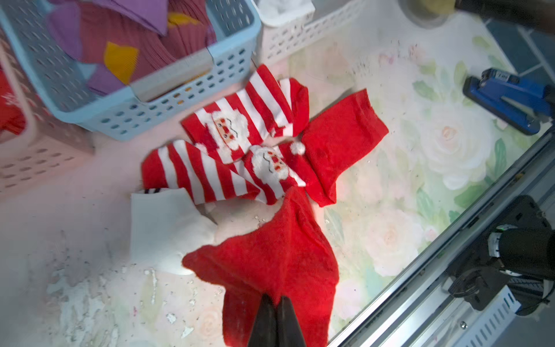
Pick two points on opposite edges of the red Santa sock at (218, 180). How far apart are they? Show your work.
Physical span ≈ 14.7 cm
Edge pixels: (145, 159), (258, 193)
Span in the image = sqrt((258 - 145)^2 + (193 - 159)^2) = 118 px
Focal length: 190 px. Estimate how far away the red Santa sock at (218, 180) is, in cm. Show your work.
Depth = focal length * physical span / span in the image = 190 * 14.7 / 118 = 23.7 cm
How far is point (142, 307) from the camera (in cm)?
22.9
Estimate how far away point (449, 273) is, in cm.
29.3
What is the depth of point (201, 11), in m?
0.238
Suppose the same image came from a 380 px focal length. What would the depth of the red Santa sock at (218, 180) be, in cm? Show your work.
Depth = focal length * physical span / span in the image = 380 * 14.7 / 118 = 47.3 cm
